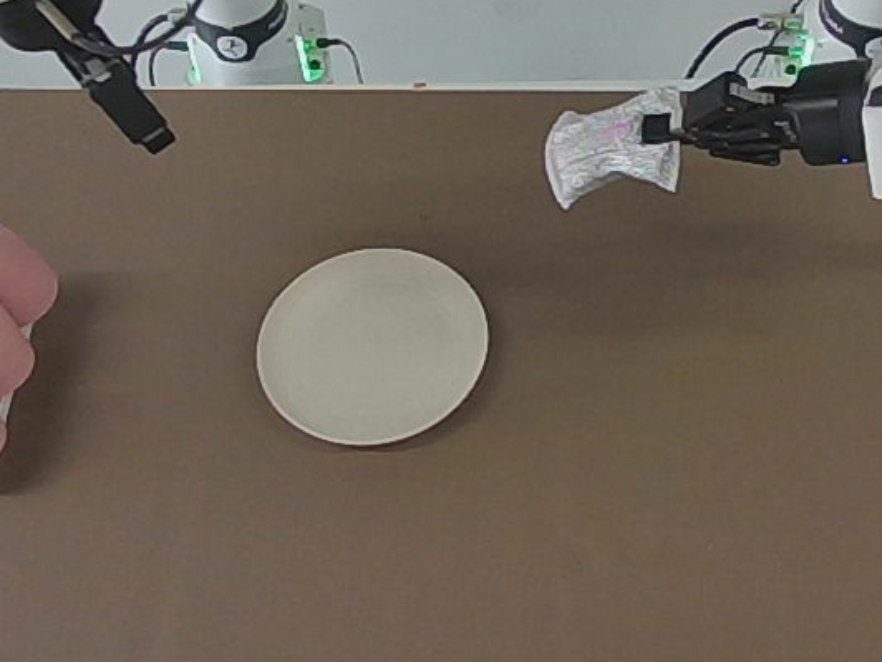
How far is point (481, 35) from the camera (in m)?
1.970
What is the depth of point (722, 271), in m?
1.097
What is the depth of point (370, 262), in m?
1.067
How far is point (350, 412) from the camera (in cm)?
97.8
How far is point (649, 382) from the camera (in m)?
1.012
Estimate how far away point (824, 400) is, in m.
1.004
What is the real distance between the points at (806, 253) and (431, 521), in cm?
49.5
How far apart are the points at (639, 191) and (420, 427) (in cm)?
38.0
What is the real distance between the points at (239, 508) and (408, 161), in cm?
44.4
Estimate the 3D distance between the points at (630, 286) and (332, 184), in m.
0.361
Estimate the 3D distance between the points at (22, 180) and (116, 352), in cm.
27.7
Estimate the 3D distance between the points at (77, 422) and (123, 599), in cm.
18.9
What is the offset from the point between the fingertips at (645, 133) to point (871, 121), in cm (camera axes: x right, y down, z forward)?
12.9, 1.7, -16.6
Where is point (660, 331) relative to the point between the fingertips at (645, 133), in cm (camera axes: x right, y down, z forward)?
3.6, 16.8, 23.3
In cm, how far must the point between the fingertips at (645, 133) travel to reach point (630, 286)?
29.1
